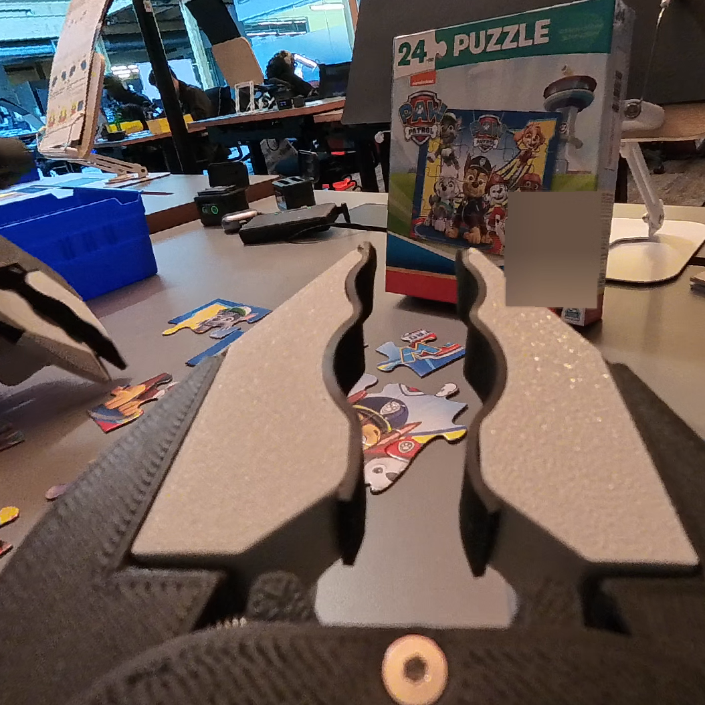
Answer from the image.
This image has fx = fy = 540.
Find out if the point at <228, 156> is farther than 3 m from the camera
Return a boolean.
True
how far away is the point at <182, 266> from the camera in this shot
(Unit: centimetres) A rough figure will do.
Estimated at 71 cm.
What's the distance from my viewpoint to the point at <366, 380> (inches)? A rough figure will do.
Depth: 15 in.
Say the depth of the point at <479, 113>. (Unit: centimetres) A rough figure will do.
Its depth is about 37 cm.
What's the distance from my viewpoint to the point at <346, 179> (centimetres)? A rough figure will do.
It's about 308 cm away.
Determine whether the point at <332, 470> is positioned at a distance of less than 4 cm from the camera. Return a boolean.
False
